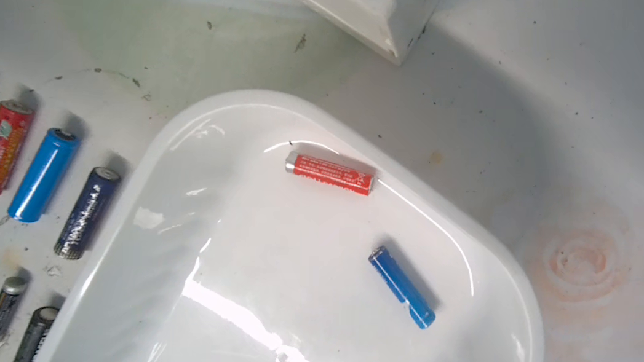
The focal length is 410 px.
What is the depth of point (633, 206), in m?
0.20
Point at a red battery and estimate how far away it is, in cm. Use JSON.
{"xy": [15, 115], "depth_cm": 21.6}
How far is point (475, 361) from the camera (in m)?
0.21
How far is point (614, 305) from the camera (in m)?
0.21
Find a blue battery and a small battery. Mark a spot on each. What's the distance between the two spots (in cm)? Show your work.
Blue battery: pixel (56, 151), depth ~ 21.4 cm
Small battery: pixel (101, 184), depth ~ 21.7 cm
Offset in the image plane ~ 2.7 cm
Depth offset = 21.7 - 21.4 = 0.3 cm
Distance = sqrt(offset in the image plane**2 + depth offset**2) = sqrt(2.7**2 + 0.3**2) = 2.7 cm
